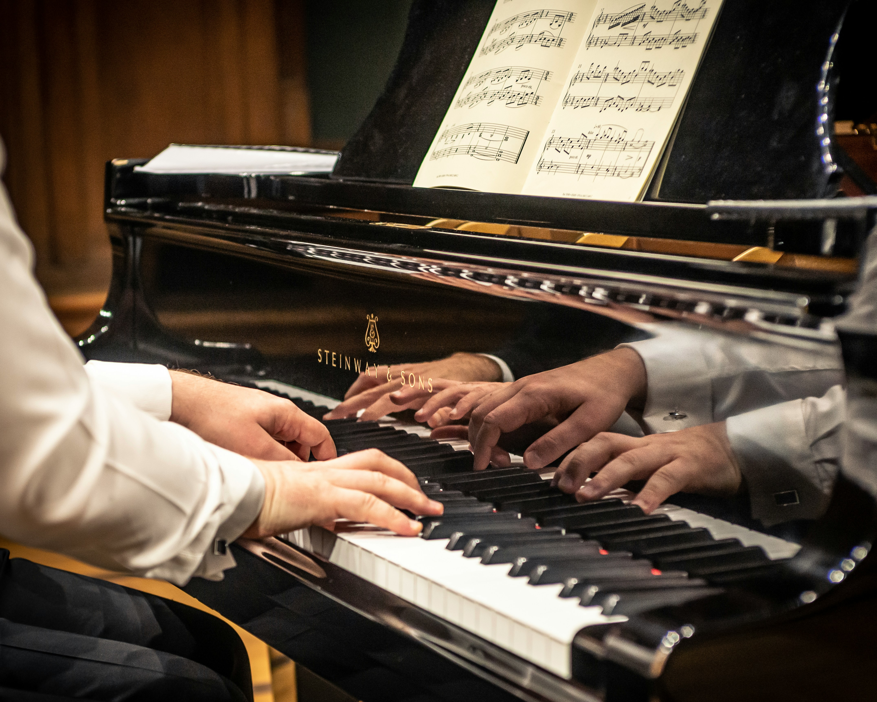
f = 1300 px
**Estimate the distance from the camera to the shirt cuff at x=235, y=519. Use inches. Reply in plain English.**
Estimated at 43.7 inches.

